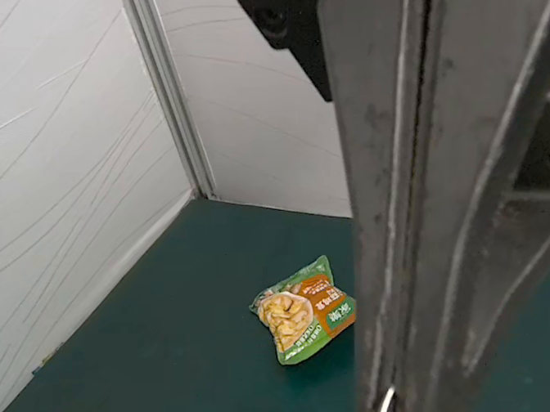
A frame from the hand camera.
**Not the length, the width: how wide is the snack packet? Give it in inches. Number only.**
4.0

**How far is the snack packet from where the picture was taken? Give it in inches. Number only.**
27.8

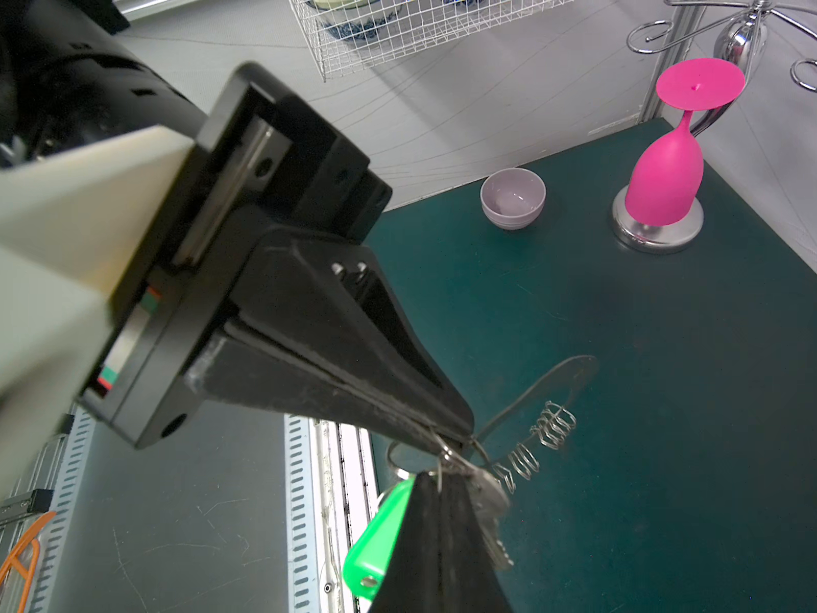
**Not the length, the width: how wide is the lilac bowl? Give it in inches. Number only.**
4.8

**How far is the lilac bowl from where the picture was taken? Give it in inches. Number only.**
27.7

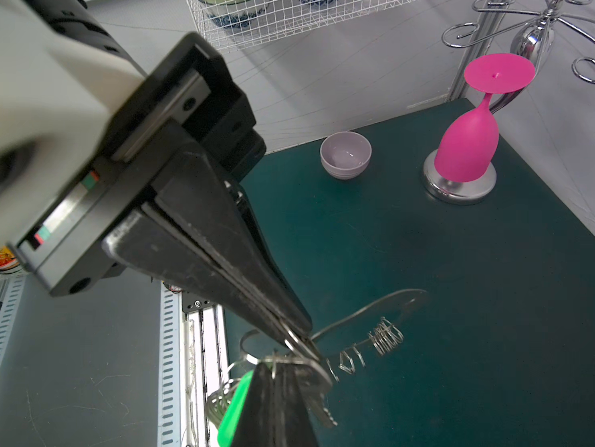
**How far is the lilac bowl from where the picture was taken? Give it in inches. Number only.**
28.0

